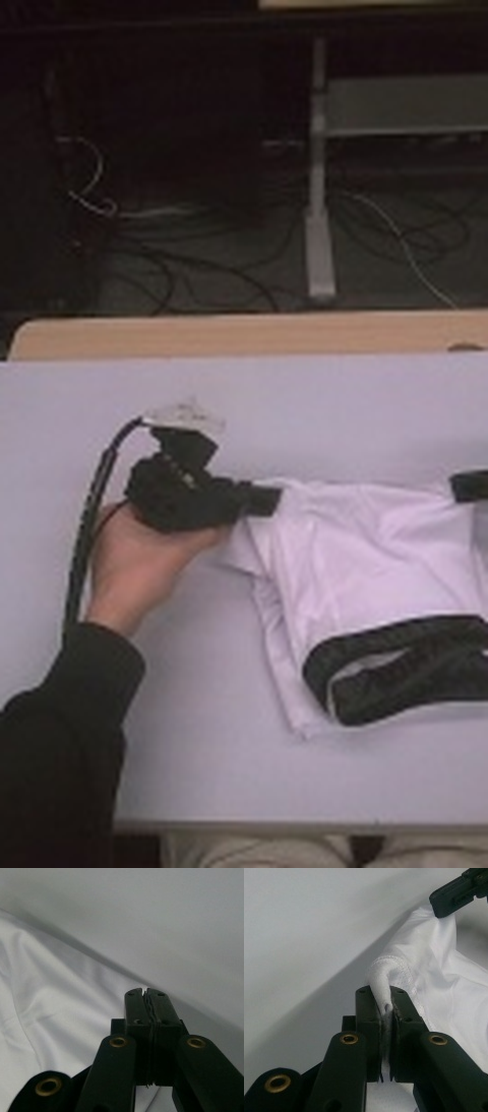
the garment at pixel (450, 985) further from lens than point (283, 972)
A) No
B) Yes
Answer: B
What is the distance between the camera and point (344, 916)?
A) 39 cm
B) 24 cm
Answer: B
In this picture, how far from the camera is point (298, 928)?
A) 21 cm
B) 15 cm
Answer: A
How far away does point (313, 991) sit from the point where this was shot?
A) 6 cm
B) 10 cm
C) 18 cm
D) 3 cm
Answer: C
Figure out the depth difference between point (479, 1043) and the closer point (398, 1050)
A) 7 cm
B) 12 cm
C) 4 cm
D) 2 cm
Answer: B
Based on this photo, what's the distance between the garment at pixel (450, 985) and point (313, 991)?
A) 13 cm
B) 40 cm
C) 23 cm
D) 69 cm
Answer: A
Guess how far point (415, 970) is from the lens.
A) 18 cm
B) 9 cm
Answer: A
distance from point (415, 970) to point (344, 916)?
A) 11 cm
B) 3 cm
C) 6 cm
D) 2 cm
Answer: A
